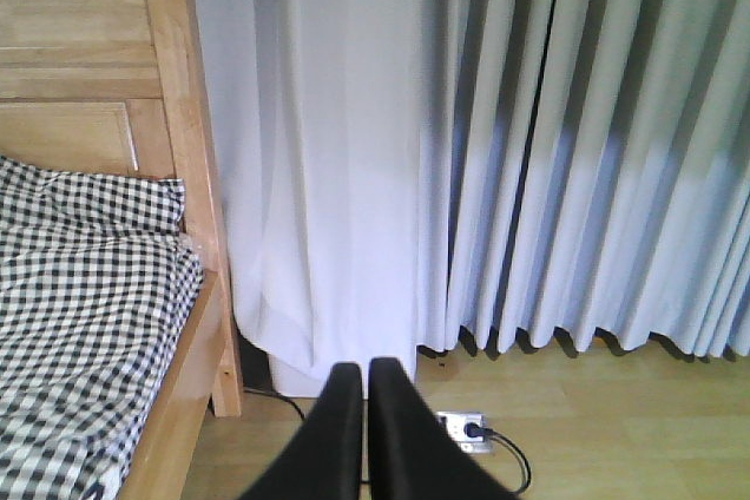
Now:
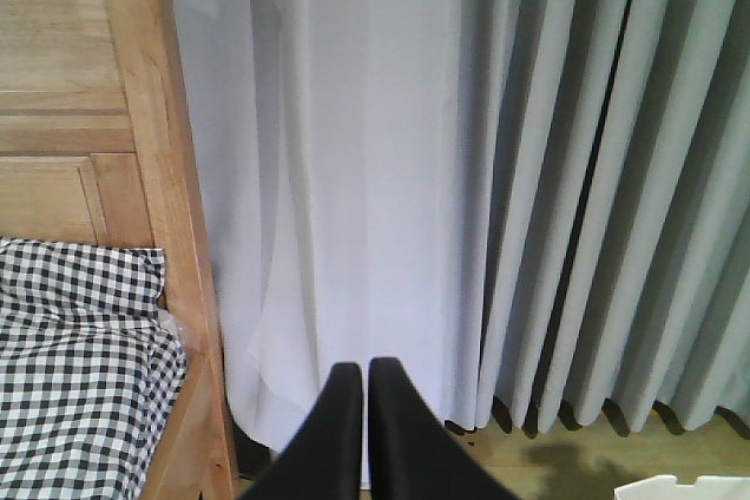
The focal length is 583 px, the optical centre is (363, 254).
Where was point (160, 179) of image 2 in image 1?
[182, 121]
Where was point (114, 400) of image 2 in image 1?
[153, 283]
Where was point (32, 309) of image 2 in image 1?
[80, 224]
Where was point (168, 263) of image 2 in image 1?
[186, 192]
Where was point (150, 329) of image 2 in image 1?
[174, 242]
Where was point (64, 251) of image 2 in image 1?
[103, 181]
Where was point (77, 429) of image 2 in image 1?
[126, 301]
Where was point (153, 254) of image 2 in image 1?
[175, 184]
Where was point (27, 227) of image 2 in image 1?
[73, 160]
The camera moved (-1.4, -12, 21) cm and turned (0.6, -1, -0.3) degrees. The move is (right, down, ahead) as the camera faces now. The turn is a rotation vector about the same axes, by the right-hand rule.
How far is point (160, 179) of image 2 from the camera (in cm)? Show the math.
Same point in image 1: (182, 121)
Lens distortion: small
Without the rotation = (182, 121) rotated by (-0.6, 1, 0.3) degrees = (194, 127)
Parallax in y = 127 - 179 = -52 px
Pixels from centre = 127 - 254 = -127 px
Depth = (focal length * move down - pixels from centre * move ahead) / parallax = (583 * (-12) - (-127) * 21) / (-52) = (-6996 - (-2667)) / (-52) = -4329 / (-52) = 83.2 cm
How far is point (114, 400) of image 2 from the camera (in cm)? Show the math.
Same point in image 1: (153, 283)
Lens distortion: small
Without the rotation = (153, 283) rotated by (-0.6, 1, 0.3) degrees = (164, 288)
Parallax in y = 288 - 400 = -112 px
Pixels from centre = 288 - 254 = 34 px
Depth = (focal length * move down - pixels from centre * move ahead) / parallax = (583 * (-12) - 34 * 21) / (-112) = (-6996 - 714) / (-112) = -7710 / (-112) = 68.8 cm
